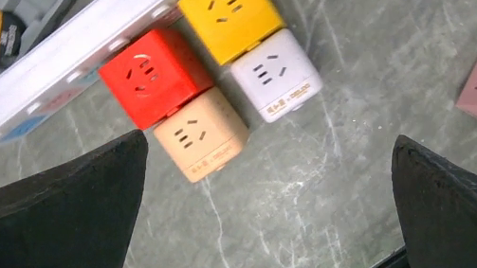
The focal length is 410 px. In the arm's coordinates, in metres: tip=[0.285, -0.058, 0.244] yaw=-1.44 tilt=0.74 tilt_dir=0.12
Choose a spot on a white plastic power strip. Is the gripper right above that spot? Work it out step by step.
White plastic power strip: at (54, 73)
Going straight down, the gripper lands at: (277, 81)
Error right in the picture ≈ -0.163 m
Error up in the picture ≈ 0.008 m
Picture right, in the arm's axes = (cos(yaw), sin(yaw)) = (cos(-1.44), sin(-1.44)) = (0.130, -0.991)
Picture up, in the arm's axes = (-sin(yaw), cos(yaw)) = (0.991, 0.130)
Move = error right · picture right + error up · picture up = -0.163 · (0.130, -0.991) + 0.008 · (0.991, 0.130) = (-0.013, 0.163) m
Target = tip + move = (0.285, -0.058) + (-0.013, 0.163) = (0.272, 0.105) m
Distance to move = √((-0.013)² + 0.163²) = 0.164 m
Lined up (within 0.02 m)? 0.164 ≥ 0.02, so no
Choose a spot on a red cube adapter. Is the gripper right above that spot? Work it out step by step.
Red cube adapter: at (155, 76)
Going straight down, the gripper lands at: (277, 81)
Error right in the picture ≈ -0.094 m
Error up in the picture ≈ 0.004 m
Picture right, in the arm's axes = (cos(yaw), sin(yaw)) = (cos(-1.44), sin(-1.44)) = (0.130, -0.991)
Picture up, in the arm's axes = (-sin(yaw), cos(yaw)) = (0.991, 0.130)
Move = error right · picture right + error up · picture up = -0.094 · (0.130, -0.991) + 0.004 · (0.991, 0.130) = (-0.008, 0.094) m
Target = tip + move = (0.285, -0.058) + (-0.008, 0.094) = (0.277, 0.036) m
Distance to move = √((-0.008)² + 0.094²) = 0.094 m
Lined up (within 0.02 m)? 0.094 ≥ 0.02, so no
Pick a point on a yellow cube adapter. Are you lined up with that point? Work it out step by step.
Yellow cube adapter: at (227, 8)
Going straight down, the gripper lands at: (277, 81)
Error right in the picture ≈ -0.038 m
Error up in the picture ≈ 0.055 m
Picture right, in the arm's axes = (cos(yaw), sin(yaw)) = (cos(-1.44), sin(-1.44)) = (0.130, -0.991)
Picture up, in the arm's axes = (-sin(yaw), cos(yaw)) = (0.991, 0.130)
Move = error right · picture right + error up · picture up = -0.038 · (0.130, -0.991) + 0.055 · (0.991, 0.130) = (0.050, 0.045) m
Target = tip + move = (0.285, -0.058) + (0.050, 0.045) = (0.335, -0.013) m
Distance to move = √(0.050² + 0.045²) = 0.067 m
Lined up (within 0.02 m)? 0.067 ≥ 0.02, so no
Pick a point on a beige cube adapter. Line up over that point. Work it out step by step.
Beige cube adapter: at (202, 136)
Going straight down, the gripper lands at: (277, 81)
Error right in the picture ≈ -0.060 m
Error up in the picture ≈ -0.046 m
Picture right, in the arm's axes = (cos(yaw), sin(yaw)) = (cos(-1.44), sin(-1.44)) = (0.130, -0.991)
Picture up, in the arm's axes = (-sin(yaw), cos(yaw)) = (0.991, 0.130)
Move = error right · picture right + error up · picture up = -0.060 · (0.130, -0.991) + (-0.046) · (0.991, 0.130) = (-0.053, 0.053) m
Target = tip + move = (0.285, -0.058) + (-0.053, 0.053) = (0.232, -0.005) m
Distance to move = √((-0.053)² + 0.053²) = 0.075 m
Lined up to begin with (within 0.02 m)? 0.075 ≥ 0.02, so no
